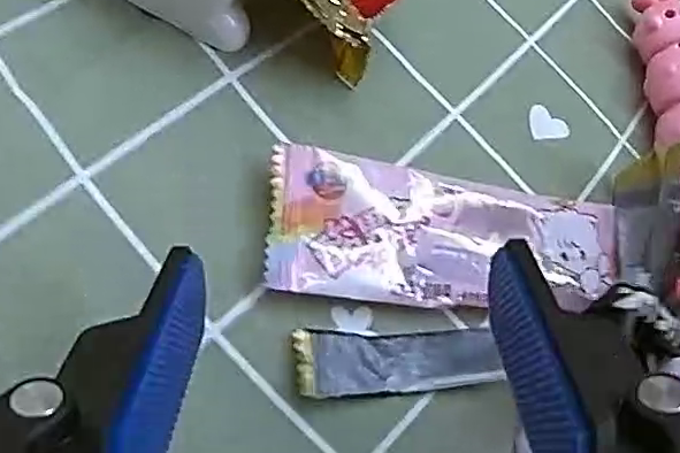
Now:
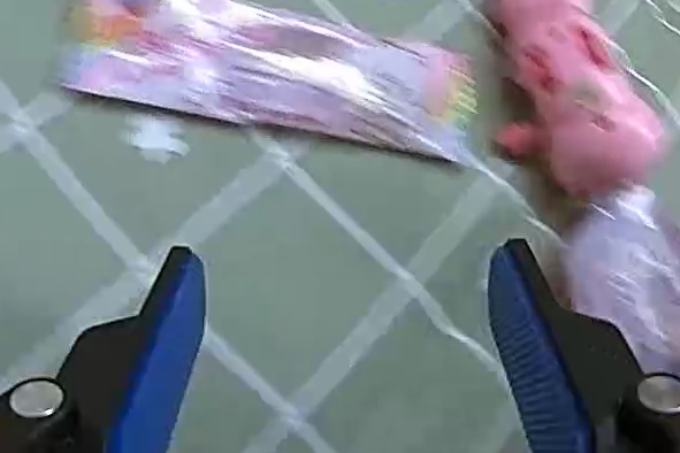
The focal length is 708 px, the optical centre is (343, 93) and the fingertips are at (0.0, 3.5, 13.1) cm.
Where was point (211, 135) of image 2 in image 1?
[403, 318]
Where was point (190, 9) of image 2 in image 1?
[379, 187]
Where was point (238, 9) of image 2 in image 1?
[425, 183]
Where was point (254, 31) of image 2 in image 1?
[450, 212]
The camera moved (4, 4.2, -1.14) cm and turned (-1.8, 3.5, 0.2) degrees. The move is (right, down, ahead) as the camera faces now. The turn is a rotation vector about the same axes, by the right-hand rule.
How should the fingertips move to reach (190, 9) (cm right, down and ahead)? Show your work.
Match in image 1: (379, 187)
Lens distortion: small
With the camera's turn undone = (379, 187) rotated by (1.8, -3.5, -0.2) degrees = (336, 164)
Parallax in y = 164 - 9 = 155 px
Pixels from centre = 164 - 93 = 71 px
Depth = (focal length * move down - pixels from centre * move ahead) / parallax = (708 * 4.2 - 71 * (-1.14)) / 155 = (2973.6 - (-80.94)) / 155 = 3054.54 / 155 = 19.7 cm
Right of the camera = (x - centre x) * depth / focal length = (190 - 343) * 19.7 / 708 = -4.3 cm
Down from the camera = (y - centre y) * depth / focal length = (9 - 93) * 19.7 / 708 = -2.3 cm
From the fingertips = (right, down, depth) - fingertips = (-4.3, -2.3, 19.7) - (0.0, 3.5, 13.1) = (-4.3, -5.8, 6.6) cm
Would closing now pinch that exact spot? no
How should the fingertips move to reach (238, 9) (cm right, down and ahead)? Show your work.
Match in image 1: (425, 183)
Lens distortion: small
With the camera's turn undone = (425, 183) rotated by (1.8, -3.5, -0.2) degrees = (381, 160)
Parallax in y = 160 - 9 = 151 px
Pixels from centre = 160 - 93 = 67 px
Depth = (focal length * move down - pixels from centre * move ahead) / parallax = (708 * 4.2 - 67 * (-1.14)) / 151 = (2973.6 - (-76.38)) / 151 = 3049.98 / 151 = 20.2 cm
Right of the camera = (x - centre x) * depth / focal length = (238 - 343) * 20.2 / 708 = -3.0 cm
Down from the camera = (y - centre y) * depth / focal length = (9 - 93) * 20.2 / 708 = -2.4 cm
From the fingertips = (right, down, depth) - fingertips = (-3.0, -2.4, 20.2) - (0.0, 3.5, 13.1) = (-3.0, -5.9, 7.1) cm
Would closing now pinch that exact spot? no
